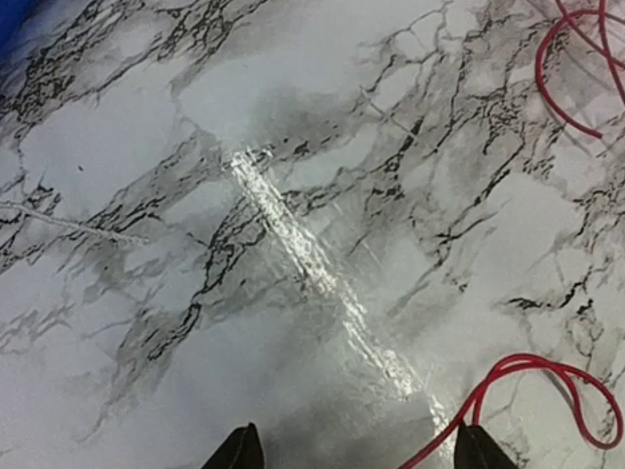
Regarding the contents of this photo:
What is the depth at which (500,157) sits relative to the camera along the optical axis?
0.416 feet

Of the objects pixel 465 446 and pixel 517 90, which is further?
pixel 517 90

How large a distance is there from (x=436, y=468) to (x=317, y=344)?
0.158 ft

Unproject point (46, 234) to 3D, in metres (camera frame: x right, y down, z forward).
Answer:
(-0.082, 0.001, 0.123)

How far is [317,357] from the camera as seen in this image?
116 mm

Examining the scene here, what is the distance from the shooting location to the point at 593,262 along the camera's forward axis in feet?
0.394

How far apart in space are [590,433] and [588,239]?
6.1cm

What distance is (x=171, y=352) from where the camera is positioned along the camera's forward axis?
0.116 metres

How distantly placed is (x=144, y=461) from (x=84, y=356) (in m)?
0.034

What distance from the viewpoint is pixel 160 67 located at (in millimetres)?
134

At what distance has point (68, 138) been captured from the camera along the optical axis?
12.9 centimetres

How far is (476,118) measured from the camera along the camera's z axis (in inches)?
5.10

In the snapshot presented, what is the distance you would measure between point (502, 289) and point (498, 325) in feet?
0.034

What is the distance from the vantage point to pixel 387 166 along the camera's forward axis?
4.97 inches

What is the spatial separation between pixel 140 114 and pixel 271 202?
5.1 centimetres

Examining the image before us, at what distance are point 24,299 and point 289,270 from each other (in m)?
0.083

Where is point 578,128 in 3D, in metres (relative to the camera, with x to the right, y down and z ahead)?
(0.088, -0.035, 0.128)

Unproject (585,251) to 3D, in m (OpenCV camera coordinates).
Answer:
(0.083, 0.006, 0.121)

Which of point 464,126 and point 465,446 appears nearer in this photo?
point 465,446

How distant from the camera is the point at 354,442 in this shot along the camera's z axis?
0.365ft
